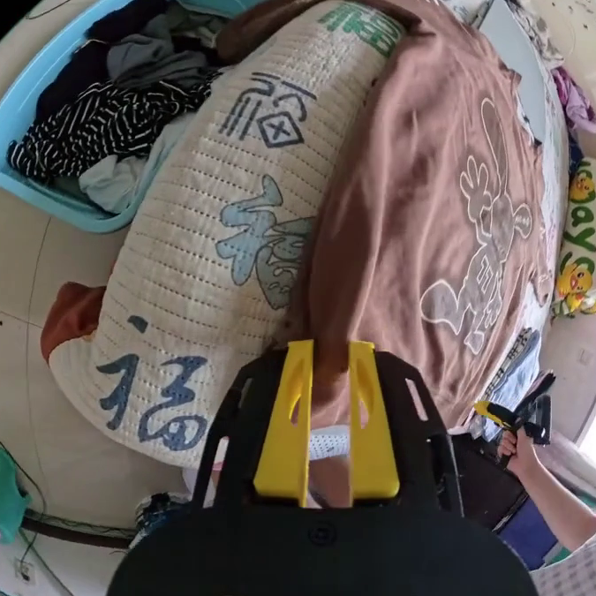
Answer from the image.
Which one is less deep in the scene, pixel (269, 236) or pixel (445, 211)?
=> pixel (269, 236)
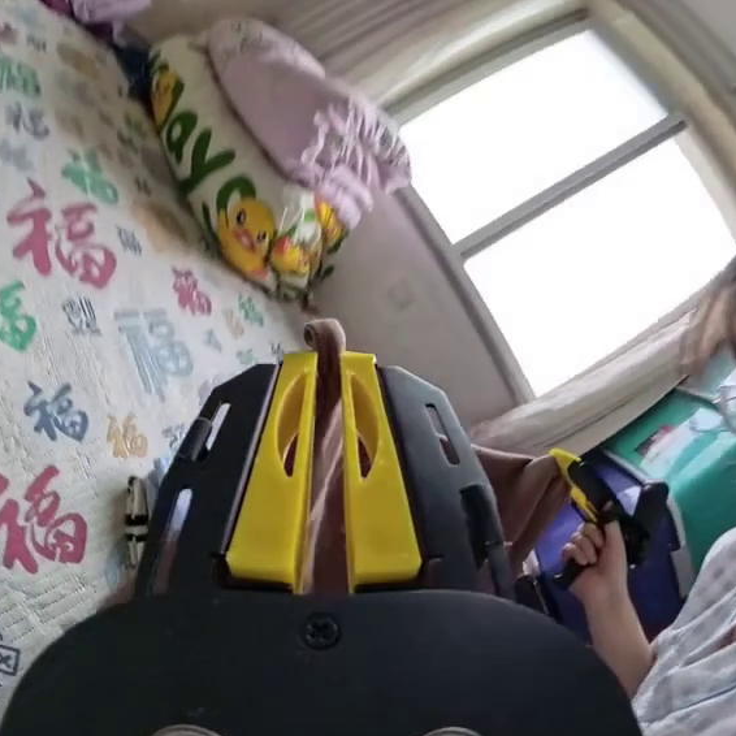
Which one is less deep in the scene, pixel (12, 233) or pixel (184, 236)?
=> pixel (12, 233)
